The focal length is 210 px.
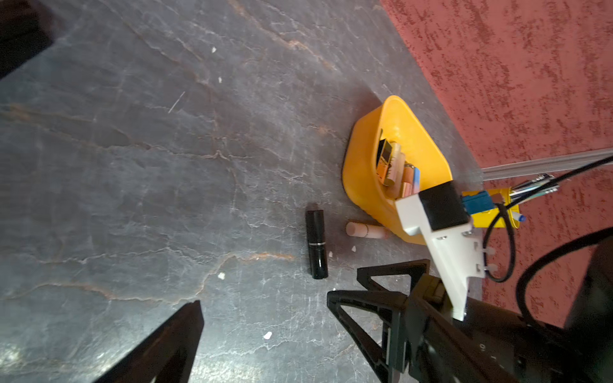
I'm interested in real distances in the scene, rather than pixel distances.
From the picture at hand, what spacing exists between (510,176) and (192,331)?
1.040 meters

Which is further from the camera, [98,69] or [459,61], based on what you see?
[459,61]

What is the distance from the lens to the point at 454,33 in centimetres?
49.0

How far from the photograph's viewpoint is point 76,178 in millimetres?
150

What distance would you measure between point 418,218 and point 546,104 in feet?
2.322

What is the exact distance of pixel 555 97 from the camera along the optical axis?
0.540 meters

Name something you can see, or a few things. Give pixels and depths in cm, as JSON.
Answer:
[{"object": "black lipstick", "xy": [316, 245], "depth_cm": 25.4}, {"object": "box", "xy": [361, 159], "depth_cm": 28.0}]

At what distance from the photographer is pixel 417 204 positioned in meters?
0.172

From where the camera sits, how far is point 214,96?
21.6 cm

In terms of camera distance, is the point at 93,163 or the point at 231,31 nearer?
the point at 93,163

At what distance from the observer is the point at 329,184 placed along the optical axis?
30.1 cm

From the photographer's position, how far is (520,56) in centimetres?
49.0

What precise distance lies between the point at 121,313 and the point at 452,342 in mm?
205

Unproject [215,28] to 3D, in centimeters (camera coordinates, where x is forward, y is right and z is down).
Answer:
(22.5, -9.2, -15.8)

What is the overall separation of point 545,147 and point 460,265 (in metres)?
0.834

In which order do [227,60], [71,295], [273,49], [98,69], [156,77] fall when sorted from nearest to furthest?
[71,295], [98,69], [156,77], [227,60], [273,49]

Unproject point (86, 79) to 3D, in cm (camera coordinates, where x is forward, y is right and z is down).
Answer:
(15.9, -16.1, -7.7)

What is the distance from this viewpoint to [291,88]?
0.279 meters
